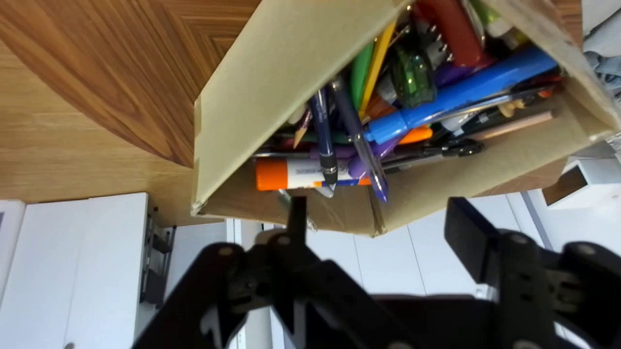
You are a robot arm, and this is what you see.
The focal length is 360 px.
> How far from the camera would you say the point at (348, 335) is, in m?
0.07
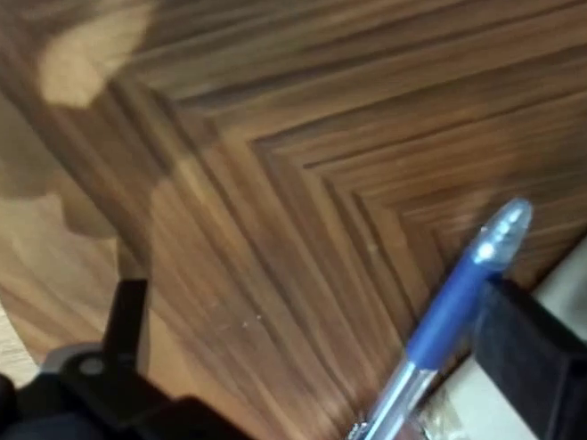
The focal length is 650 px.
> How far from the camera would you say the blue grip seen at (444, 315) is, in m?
0.18
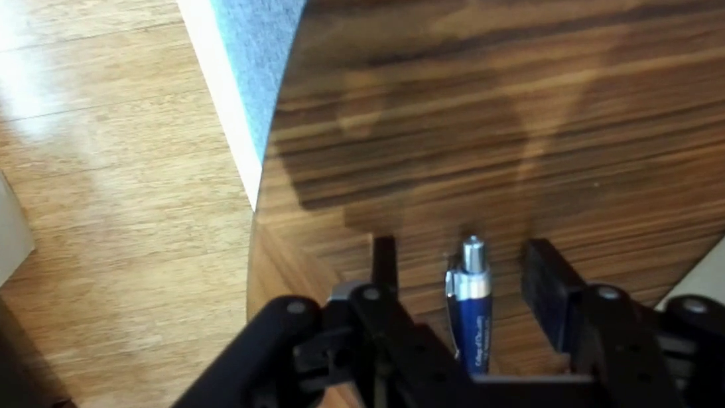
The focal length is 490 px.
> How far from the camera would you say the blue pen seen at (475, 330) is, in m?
0.17
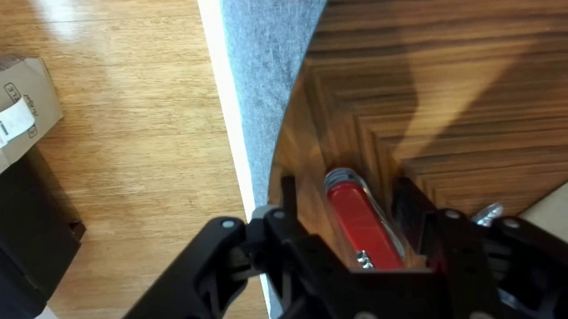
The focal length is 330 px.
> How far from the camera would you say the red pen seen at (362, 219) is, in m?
0.17
